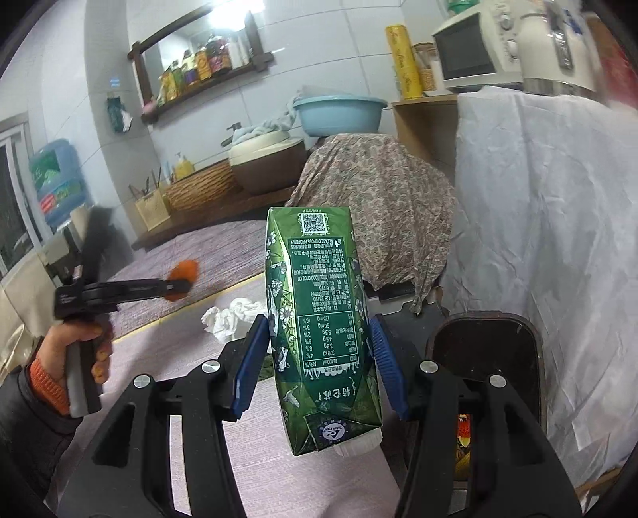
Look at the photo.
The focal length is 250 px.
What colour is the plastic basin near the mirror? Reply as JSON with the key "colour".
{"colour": "light blue"}

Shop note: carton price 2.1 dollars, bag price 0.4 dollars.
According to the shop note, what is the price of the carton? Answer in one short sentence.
The carton's price is 2.1 dollars.

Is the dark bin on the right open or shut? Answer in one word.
Open

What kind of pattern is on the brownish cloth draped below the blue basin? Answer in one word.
Floral

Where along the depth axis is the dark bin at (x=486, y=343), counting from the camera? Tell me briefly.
Close to 375 millimetres.

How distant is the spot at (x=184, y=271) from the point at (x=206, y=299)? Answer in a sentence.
That's roughly 95 millimetres.

